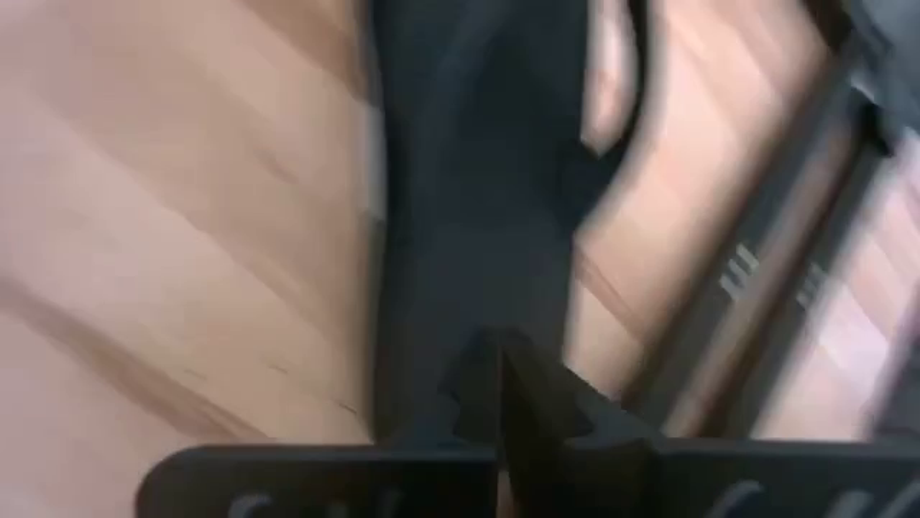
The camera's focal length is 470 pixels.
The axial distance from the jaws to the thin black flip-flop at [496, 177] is 10.1 cm.
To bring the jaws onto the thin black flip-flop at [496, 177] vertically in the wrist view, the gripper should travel 1.9 cm up.
